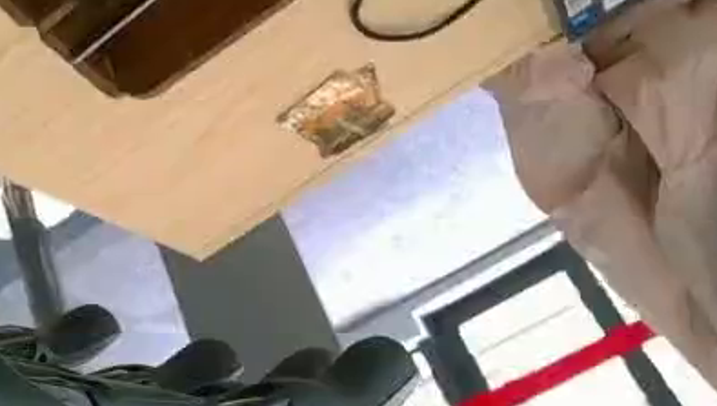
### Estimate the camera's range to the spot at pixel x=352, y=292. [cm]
299.0 centimetres

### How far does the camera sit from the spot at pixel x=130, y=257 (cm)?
203.4 centimetres

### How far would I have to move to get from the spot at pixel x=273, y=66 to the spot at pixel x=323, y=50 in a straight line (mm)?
32 millimetres

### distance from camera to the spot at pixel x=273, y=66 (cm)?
46.2 centimetres

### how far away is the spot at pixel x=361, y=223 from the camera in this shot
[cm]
250.1 centimetres

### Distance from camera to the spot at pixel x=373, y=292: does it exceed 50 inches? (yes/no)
yes

